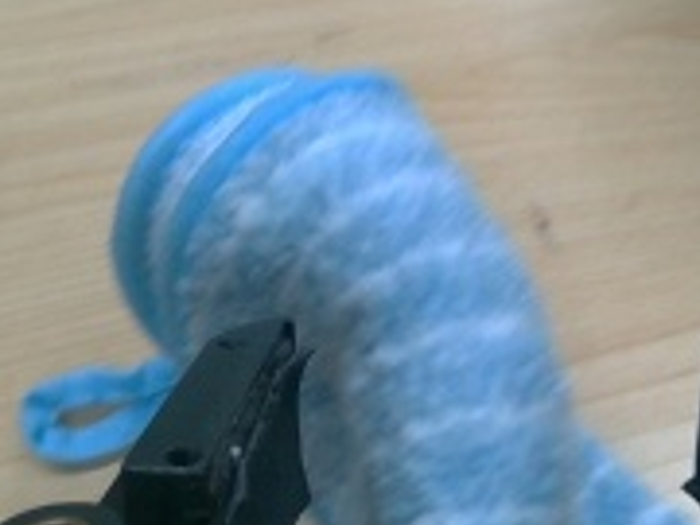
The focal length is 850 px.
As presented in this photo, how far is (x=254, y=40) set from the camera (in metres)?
0.278

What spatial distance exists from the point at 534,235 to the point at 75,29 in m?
0.166

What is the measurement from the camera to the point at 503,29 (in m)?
0.273

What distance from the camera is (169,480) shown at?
0.070m

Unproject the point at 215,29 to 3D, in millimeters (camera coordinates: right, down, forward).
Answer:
(-42, -74, 283)

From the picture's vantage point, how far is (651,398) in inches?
7.49

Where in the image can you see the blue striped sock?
(464, 511)

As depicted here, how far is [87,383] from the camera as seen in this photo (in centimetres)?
20.4

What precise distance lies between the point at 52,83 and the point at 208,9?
5.6 centimetres

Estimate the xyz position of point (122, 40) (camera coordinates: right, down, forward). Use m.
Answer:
(-0.072, -0.070, 0.282)

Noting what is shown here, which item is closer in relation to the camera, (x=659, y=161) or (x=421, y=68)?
(x=659, y=161)

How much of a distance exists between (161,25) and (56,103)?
44 mm

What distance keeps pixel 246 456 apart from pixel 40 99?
219 mm

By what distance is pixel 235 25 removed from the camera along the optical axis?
0.284 meters

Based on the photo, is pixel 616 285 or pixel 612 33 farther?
pixel 612 33

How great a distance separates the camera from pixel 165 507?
0.070 metres

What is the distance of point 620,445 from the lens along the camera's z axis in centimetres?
18.4

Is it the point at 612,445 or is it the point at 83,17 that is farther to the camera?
the point at 83,17
